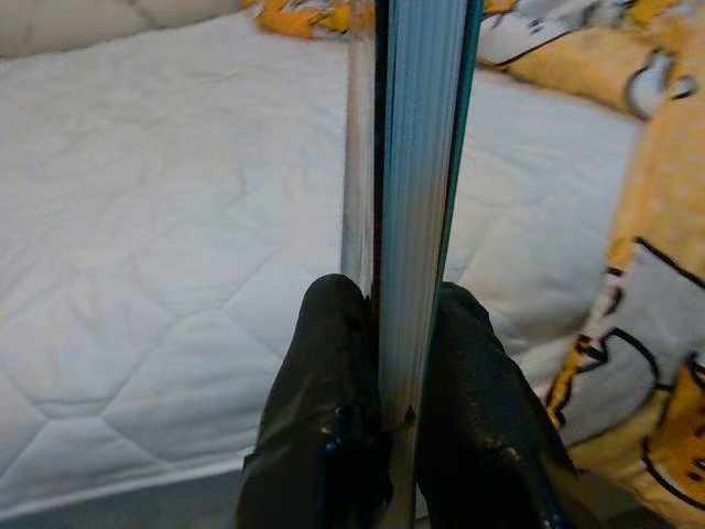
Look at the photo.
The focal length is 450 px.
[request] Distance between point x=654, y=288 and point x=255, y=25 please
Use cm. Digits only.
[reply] 96.2
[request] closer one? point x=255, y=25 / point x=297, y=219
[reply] point x=297, y=219
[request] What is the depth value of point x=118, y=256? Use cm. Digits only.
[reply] 41.1
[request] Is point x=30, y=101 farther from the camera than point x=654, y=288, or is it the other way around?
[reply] point x=30, y=101
